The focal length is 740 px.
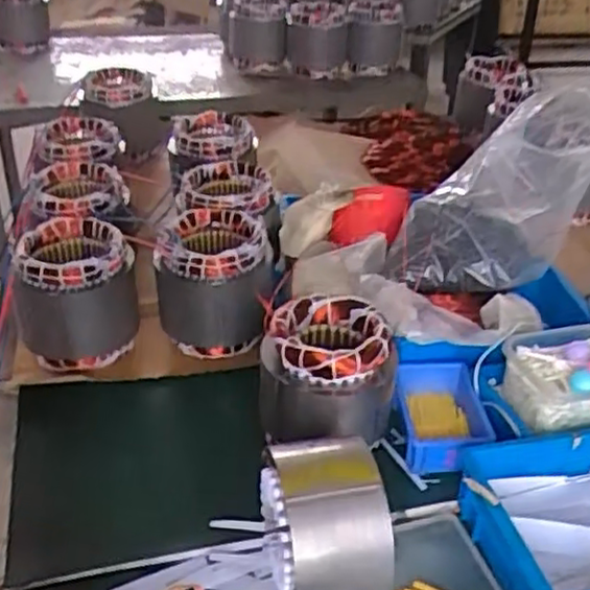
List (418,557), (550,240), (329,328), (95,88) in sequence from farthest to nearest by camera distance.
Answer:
(95,88) > (550,240) > (329,328) > (418,557)

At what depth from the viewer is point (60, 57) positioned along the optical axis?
6.950 ft

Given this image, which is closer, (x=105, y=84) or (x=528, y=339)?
(x=528, y=339)

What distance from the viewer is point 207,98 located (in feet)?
6.301

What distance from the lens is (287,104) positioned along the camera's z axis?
6.492 ft

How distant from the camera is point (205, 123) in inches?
53.83

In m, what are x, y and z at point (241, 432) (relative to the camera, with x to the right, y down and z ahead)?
(-0.061, 0.159, 0.859)

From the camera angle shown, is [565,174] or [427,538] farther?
[565,174]

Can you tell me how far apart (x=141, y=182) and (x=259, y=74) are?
36.01 inches

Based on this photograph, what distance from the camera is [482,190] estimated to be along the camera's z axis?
112.3cm

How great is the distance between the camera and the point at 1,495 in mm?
1765

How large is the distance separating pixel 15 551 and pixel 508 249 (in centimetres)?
71.9

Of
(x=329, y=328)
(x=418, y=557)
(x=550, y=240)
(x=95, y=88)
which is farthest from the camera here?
(x=95, y=88)

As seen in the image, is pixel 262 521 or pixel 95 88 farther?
pixel 95 88

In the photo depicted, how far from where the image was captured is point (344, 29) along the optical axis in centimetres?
204.4

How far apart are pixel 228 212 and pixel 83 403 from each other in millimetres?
333

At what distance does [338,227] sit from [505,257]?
0.251 meters

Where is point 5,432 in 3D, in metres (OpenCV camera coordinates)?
(-0.738, 0.352, 1.921)

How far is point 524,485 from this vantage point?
82.7cm

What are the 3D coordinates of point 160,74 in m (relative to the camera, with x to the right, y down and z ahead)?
(-0.355, -0.581, 1.963)

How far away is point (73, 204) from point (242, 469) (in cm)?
49.7

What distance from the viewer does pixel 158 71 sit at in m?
1.966

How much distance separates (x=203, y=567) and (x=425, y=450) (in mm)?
276
